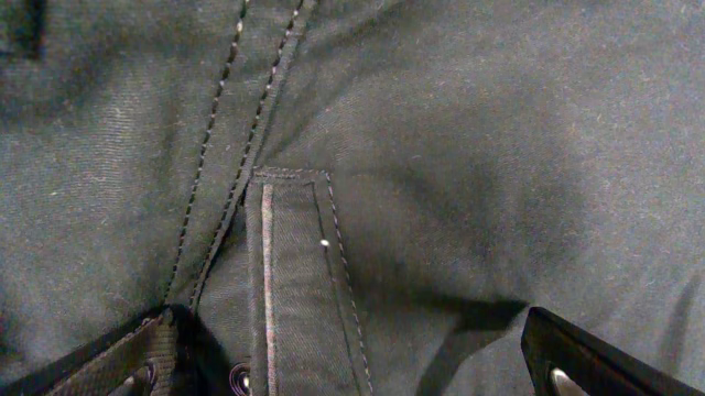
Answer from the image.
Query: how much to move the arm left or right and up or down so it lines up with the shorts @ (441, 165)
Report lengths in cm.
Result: right by 2.4 cm / up by 3.8 cm
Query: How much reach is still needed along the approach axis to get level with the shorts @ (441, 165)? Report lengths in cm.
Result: 1.9 cm
